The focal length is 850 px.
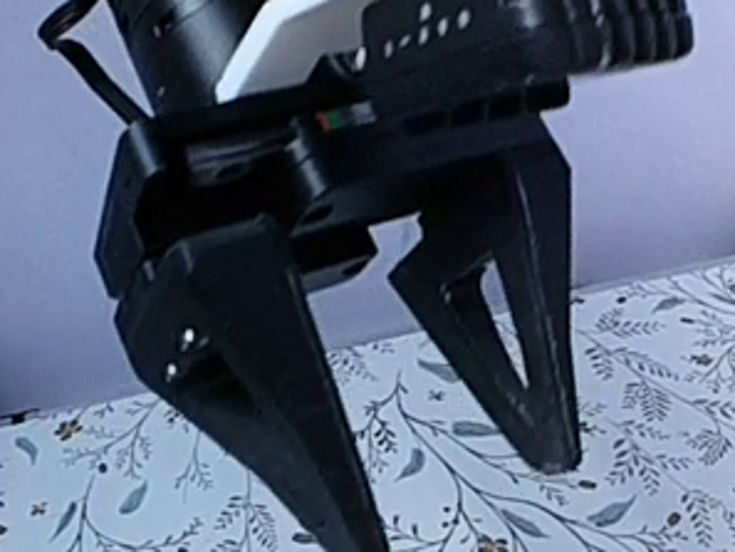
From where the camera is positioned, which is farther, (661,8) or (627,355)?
(627,355)

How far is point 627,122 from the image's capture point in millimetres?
626

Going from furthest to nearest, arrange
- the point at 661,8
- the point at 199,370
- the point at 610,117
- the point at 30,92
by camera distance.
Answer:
the point at 610,117, the point at 30,92, the point at 199,370, the point at 661,8

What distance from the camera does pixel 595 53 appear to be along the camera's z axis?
0.371 ft

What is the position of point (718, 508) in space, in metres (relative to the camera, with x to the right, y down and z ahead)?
(0.184, 0.118, 0.402)

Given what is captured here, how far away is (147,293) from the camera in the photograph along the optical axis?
177mm

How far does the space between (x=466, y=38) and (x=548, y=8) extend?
15 mm

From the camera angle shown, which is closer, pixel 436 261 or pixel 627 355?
pixel 436 261

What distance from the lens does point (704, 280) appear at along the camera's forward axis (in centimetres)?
60.5

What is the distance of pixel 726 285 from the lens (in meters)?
0.60

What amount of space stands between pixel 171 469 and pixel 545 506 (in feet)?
0.67

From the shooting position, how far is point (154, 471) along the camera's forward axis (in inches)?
17.76

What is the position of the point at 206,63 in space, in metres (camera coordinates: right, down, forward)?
(-0.038, -0.051, 0.193)

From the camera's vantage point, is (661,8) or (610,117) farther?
(610,117)

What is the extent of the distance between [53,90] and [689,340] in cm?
44.1

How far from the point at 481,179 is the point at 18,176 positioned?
396mm

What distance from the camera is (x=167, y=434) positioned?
481mm

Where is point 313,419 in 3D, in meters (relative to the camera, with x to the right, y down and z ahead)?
(-0.011, 0.028, 0.163)

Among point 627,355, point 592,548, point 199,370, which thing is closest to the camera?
point 199,370

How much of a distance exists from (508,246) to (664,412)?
0.32 meters

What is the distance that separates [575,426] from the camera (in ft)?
0.65

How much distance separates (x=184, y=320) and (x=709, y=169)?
60.6cm

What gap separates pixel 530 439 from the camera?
0.21 meters
